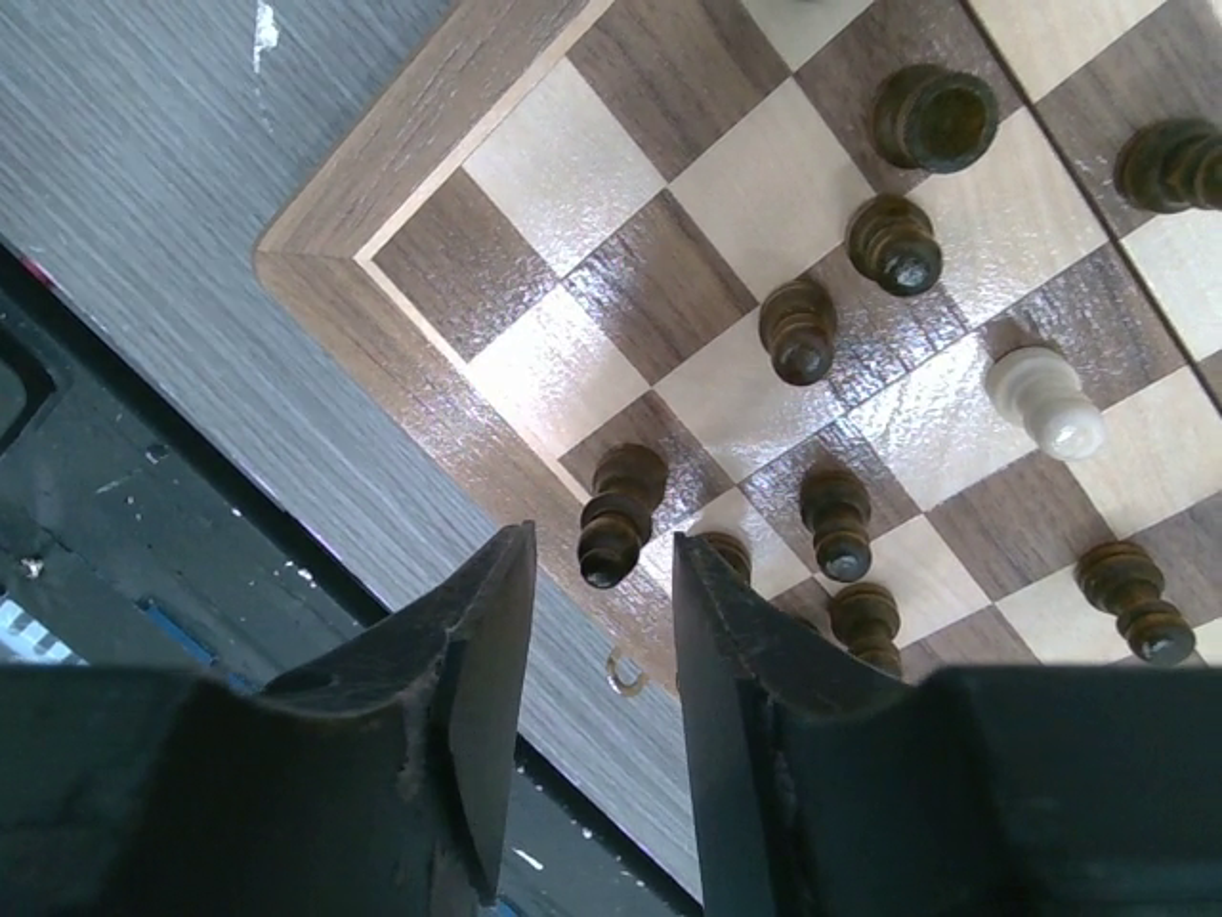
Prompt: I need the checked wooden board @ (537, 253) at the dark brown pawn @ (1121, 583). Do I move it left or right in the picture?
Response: Right.

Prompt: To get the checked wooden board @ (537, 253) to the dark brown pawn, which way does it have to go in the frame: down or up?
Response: Down.

